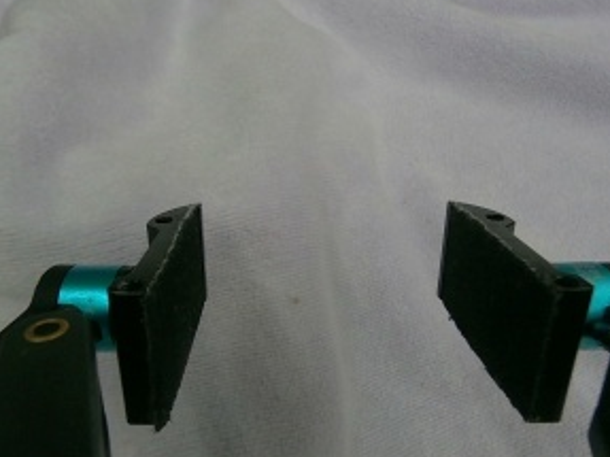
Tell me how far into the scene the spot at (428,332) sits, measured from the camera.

0.156 metres.

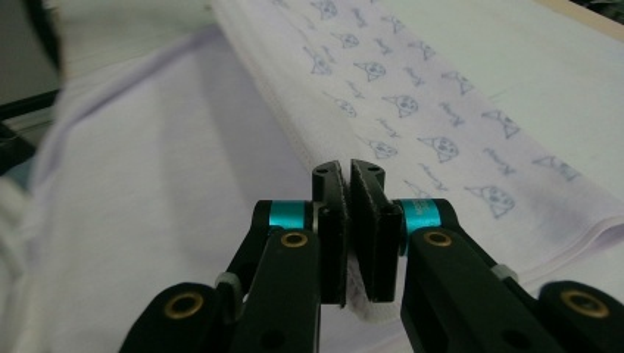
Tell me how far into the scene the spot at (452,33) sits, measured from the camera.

0.341 metres.

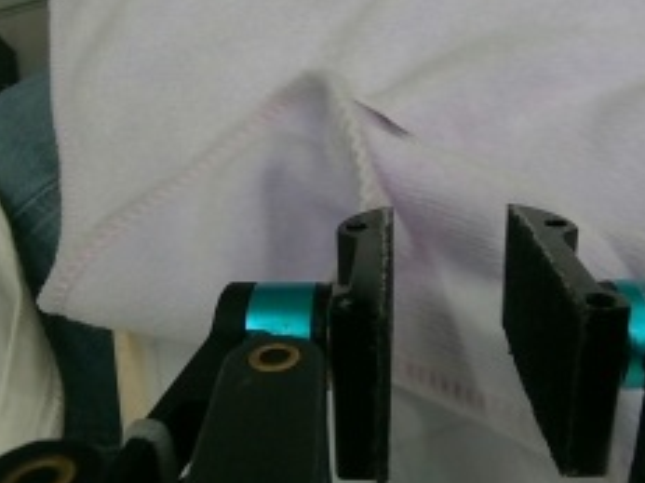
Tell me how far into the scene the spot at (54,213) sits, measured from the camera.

0.286 metres.

